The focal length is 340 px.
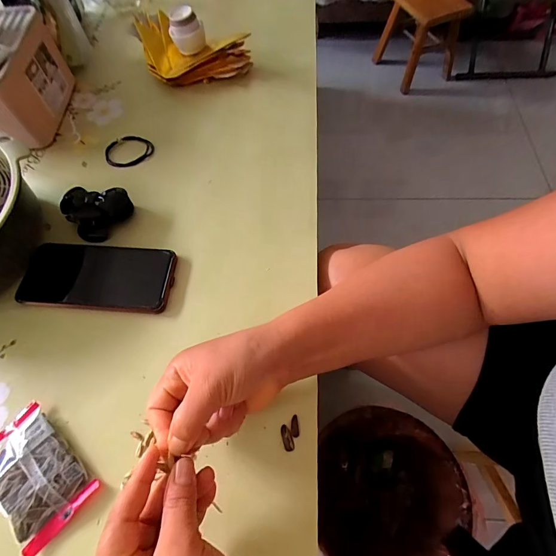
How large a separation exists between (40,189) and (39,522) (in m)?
0.388

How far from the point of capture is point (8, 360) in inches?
13.71

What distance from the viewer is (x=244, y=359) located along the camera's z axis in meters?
0.252

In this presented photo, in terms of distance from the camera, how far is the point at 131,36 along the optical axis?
1.765 feet

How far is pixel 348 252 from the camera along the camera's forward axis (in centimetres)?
38.9

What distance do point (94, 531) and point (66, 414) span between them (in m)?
0.103

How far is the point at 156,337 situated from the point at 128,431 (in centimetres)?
8.9

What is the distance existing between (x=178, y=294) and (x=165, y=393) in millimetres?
132

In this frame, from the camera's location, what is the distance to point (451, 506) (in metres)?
0.483

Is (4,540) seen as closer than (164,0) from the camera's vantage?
Yes

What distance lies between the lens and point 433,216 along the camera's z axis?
3.663ft

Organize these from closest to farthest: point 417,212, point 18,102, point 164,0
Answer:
point 18,102, point 164,0, point 417,212

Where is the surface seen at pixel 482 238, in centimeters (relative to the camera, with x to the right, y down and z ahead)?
(17.9, -3.5, 29.5)

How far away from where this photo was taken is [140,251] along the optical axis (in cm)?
39.0

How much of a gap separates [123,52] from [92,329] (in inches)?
18.21

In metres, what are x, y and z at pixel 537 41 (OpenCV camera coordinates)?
(1.195, -1.088, 1.555)

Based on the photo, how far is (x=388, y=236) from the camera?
1.155m

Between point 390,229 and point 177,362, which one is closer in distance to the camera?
point 177,362

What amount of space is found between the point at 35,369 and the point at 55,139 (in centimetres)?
34.5

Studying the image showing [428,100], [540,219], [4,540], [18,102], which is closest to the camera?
[540,219]

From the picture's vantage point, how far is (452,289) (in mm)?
300

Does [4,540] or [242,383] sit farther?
[4,540]

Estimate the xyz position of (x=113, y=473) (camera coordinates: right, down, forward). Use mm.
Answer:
(-144, 171, 296)
